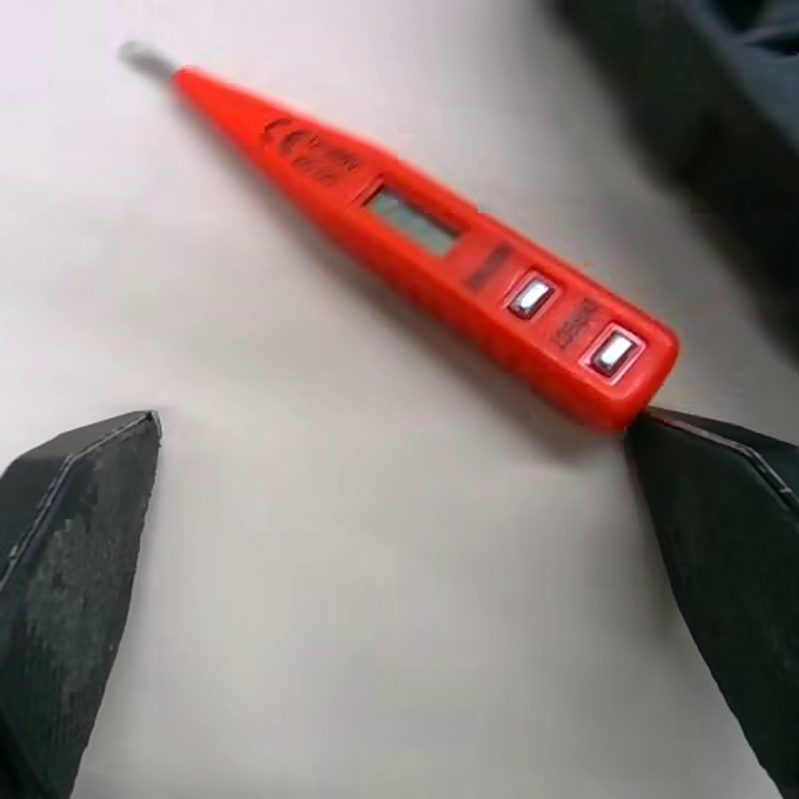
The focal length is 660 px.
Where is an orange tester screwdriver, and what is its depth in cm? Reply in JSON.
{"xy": [595, 353], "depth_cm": 9.2}
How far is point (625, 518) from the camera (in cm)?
9.4
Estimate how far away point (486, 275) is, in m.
0.097
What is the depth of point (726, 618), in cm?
7.3
